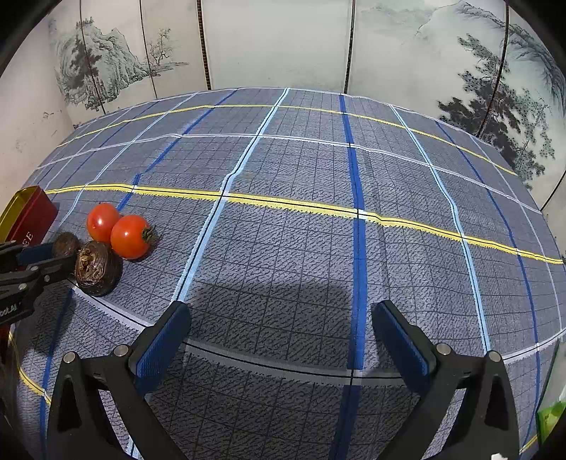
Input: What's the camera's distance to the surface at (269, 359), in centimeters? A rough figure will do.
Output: Around 10 centimeters.
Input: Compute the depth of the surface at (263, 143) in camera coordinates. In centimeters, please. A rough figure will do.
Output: Around 21 centimeters.
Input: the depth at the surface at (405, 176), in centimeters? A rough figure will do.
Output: Around 18 centimeters.
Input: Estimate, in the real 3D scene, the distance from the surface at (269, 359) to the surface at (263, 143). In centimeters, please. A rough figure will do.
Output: Around 20 centimeters.
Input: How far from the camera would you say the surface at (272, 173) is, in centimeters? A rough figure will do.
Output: Around 18 centimeters.
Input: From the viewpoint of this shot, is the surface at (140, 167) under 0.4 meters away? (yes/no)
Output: Yes.
